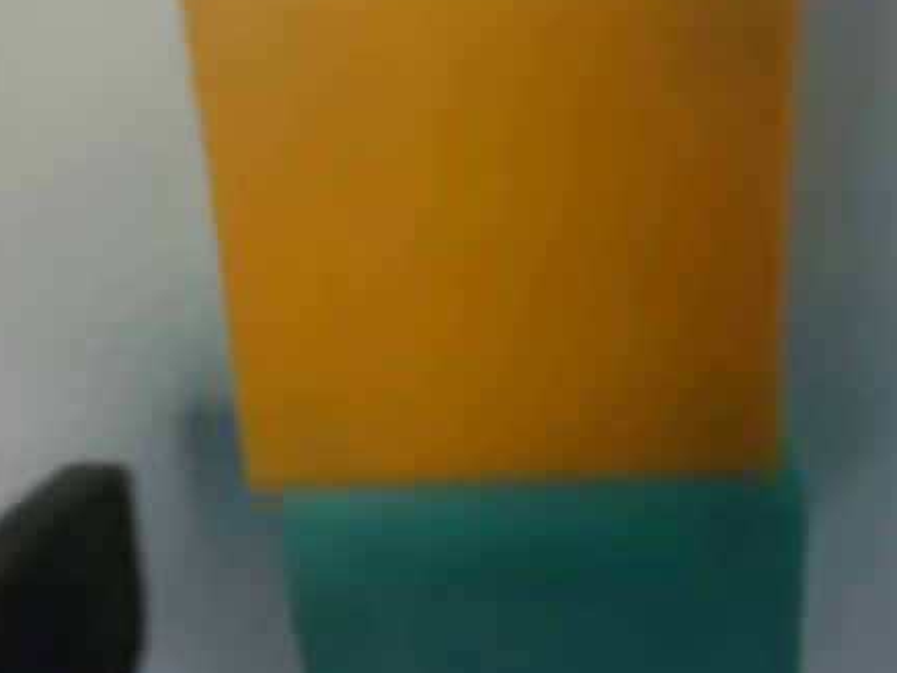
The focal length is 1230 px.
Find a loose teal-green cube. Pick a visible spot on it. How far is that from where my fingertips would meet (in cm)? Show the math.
Where the fingertips would meet: pixel (524, 532), depth: about 12.0 cm
Loose teal-green cube: pixel (542, 587), depth: about 10.0 cm
Ahead = object depth - fingertip depth = 10.0 - 12.0 = -2.0 cm
Right of the fingertips: about 0.1 cm
Down from the fingertips: about -0.1 cm
Straight-line distance = sqrt(ahead^2 + right^2 + down^2) = sqrt((-2.0)^2 + 0.1^2 + (-0.1)^2) = 2.0 cm
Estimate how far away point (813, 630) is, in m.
0.154
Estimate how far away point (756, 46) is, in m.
0.090
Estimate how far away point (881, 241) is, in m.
0.138
